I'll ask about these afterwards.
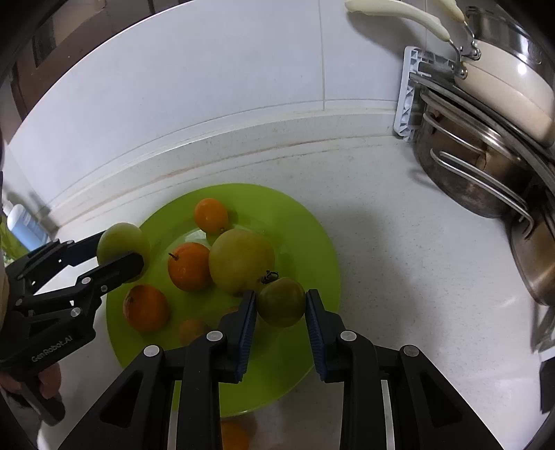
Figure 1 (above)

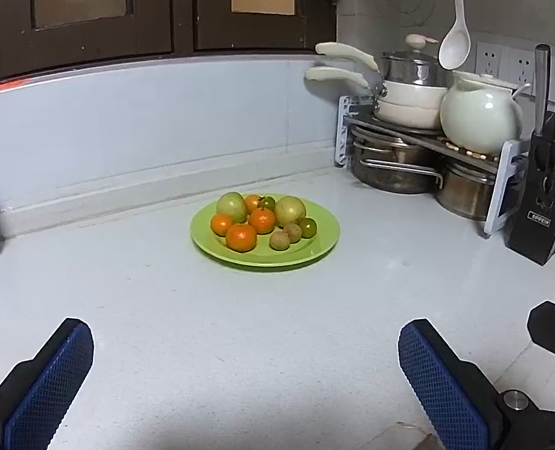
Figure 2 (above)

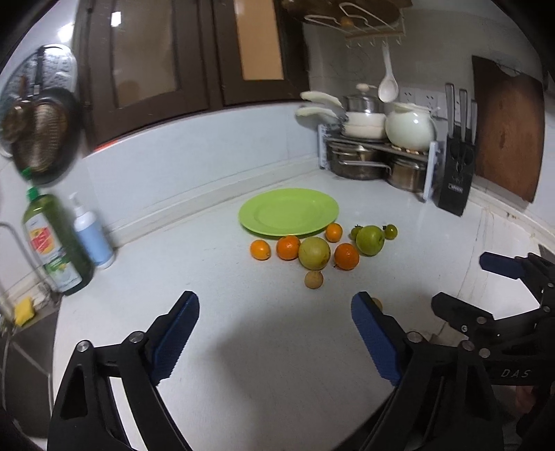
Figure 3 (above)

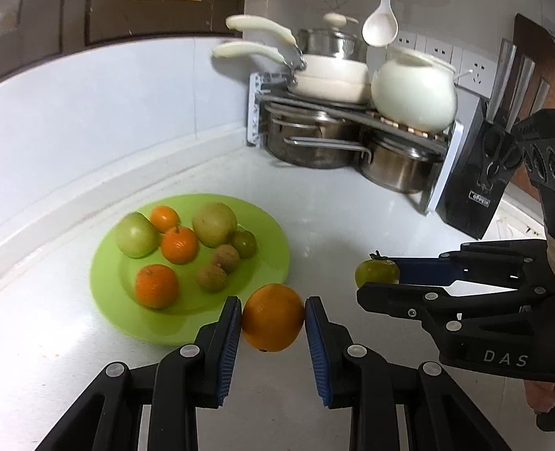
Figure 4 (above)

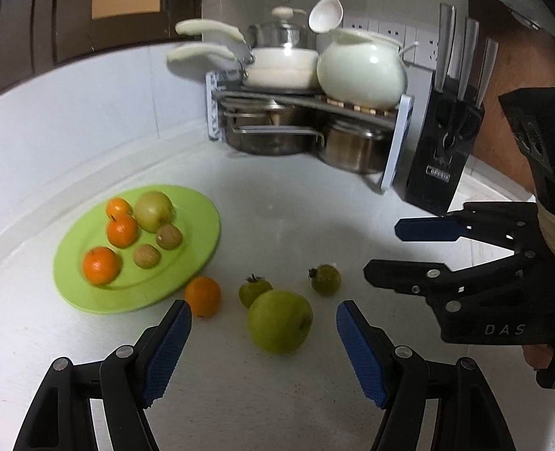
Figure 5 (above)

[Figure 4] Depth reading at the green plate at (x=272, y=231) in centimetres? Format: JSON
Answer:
{"value_cm": 29.1}
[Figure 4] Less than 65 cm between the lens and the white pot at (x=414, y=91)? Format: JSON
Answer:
{"value": true}
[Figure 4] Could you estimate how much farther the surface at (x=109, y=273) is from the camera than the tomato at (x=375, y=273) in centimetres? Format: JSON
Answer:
{"value_cm": 7.3}
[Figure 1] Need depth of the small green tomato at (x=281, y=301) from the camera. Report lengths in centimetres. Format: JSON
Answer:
{"value_cm": 10.7}
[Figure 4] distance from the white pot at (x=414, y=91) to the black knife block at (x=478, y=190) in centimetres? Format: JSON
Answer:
{"value_cm": 19.1}
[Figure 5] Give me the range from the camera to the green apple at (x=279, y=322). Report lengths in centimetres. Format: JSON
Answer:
{"value_cm": 15.5}
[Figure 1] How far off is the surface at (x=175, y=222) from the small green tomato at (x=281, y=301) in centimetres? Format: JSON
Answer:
{"value_cm": 16.2}
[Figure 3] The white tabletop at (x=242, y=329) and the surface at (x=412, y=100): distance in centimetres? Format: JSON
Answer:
{"value_cm": 81.0}
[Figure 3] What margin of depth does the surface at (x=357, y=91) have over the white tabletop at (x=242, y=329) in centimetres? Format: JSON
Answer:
{"value_cm": 34.6}
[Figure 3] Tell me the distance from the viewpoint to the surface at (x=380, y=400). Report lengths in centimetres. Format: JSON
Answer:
{"value_cm": 14.8}
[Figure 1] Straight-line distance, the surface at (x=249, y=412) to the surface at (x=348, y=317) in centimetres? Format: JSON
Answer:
{"value_cm": 10.6}
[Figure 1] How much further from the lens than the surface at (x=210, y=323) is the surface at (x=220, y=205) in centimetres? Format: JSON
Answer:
{"value_cm": 4.0}
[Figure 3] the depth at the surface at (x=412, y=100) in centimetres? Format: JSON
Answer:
{"value_cm": 50.6}
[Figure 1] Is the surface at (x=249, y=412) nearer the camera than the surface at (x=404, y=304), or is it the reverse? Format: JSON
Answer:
{"value": "surface at (x=249, y=412)"}
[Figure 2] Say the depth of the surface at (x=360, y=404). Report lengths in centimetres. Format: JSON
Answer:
{"value_cm": 30.0}
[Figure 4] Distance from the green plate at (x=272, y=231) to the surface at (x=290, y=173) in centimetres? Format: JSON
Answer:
{"value_cm": 20.4}
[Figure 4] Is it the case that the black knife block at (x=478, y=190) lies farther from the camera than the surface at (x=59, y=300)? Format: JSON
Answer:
{"value": true}
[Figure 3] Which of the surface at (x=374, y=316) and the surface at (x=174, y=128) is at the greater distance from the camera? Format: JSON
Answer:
{"value": "surface at (x=174, y=128)"}
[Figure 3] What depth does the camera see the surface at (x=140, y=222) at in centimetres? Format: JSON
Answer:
{"value_cm": 46.5}
